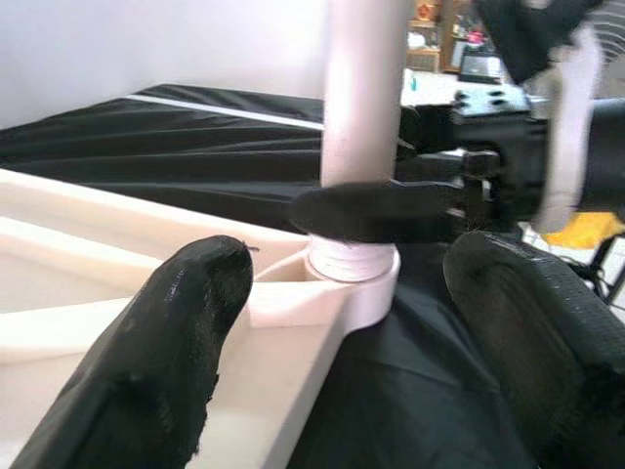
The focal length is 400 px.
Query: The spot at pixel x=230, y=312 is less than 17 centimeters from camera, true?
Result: Yes.
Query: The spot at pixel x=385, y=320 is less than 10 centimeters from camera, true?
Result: No.
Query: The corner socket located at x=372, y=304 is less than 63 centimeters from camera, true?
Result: Yes.
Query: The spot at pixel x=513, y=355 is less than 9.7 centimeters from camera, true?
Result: Yes.
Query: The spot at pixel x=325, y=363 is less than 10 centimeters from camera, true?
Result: No.
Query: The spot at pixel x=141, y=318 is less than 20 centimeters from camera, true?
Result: Yes.
